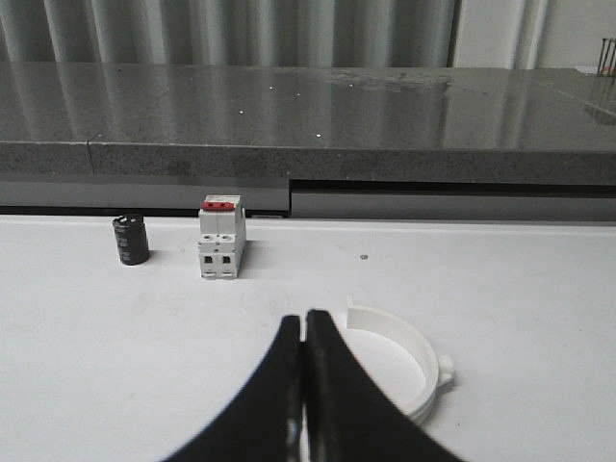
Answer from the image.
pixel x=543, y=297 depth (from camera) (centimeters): 45
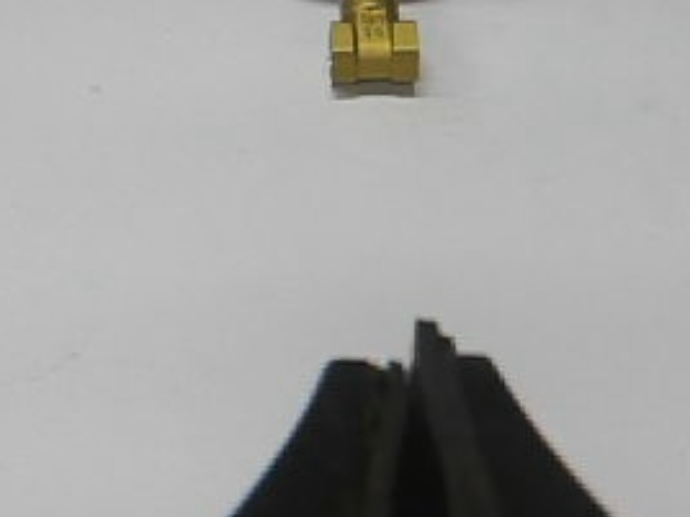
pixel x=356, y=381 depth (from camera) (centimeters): 12
